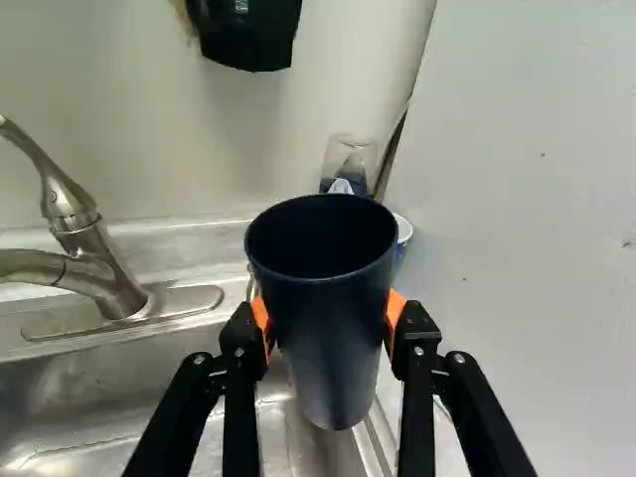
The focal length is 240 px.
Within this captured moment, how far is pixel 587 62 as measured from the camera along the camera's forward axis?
0.507 ft

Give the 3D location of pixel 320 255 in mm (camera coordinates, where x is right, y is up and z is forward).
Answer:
(-5, -6, 165)

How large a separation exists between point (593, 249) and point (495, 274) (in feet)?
0.267

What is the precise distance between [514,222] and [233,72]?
1.201 ft

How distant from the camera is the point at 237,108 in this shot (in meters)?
0.329

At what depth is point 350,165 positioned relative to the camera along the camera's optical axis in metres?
0.373

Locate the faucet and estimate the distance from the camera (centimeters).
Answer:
(99, 262), 27.4 centimeters

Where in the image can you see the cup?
[333, 337]

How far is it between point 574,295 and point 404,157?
0.260 metres

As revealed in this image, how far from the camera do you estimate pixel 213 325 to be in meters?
0.361

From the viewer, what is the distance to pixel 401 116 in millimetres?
378

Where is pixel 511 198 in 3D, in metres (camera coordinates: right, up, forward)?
(0.169, 0.046, 0.217)

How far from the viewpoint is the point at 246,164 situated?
38.0cm

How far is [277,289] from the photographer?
0.314ft

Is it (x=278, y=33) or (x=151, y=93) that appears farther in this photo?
(x=151, y=93)

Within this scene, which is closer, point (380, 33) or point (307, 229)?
point (307, 229)

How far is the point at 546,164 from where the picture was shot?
18.8 centimetres

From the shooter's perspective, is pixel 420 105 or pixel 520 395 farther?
pixel 420 105

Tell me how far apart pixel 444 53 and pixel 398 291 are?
32.8 cm
